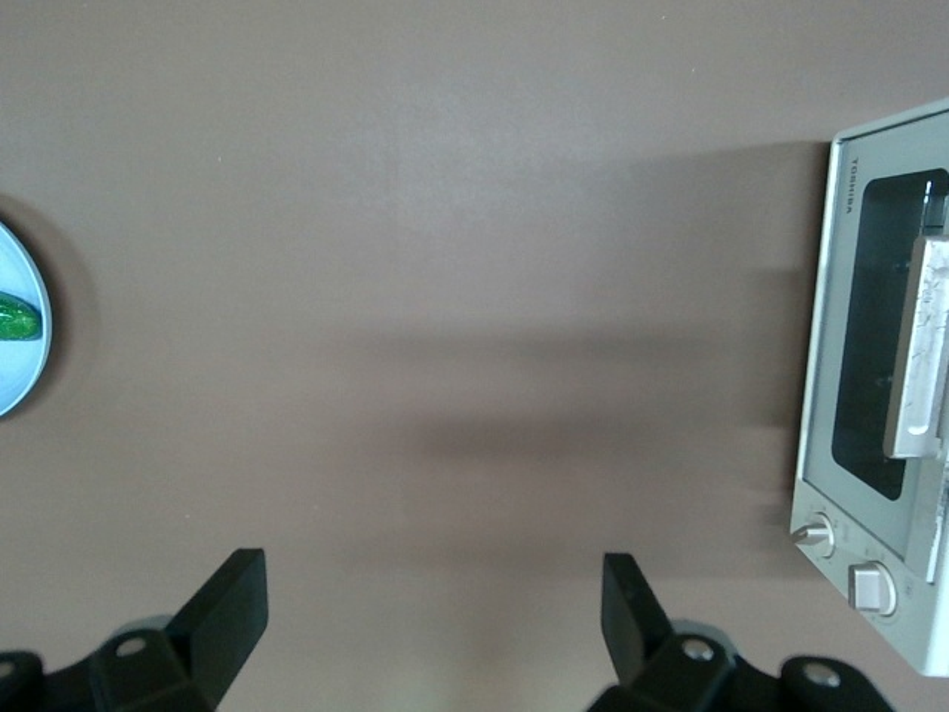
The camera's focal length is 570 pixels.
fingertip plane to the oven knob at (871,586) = 23 cm.
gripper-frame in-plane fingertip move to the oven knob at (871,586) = 28 cm to the right; 14 cm down.
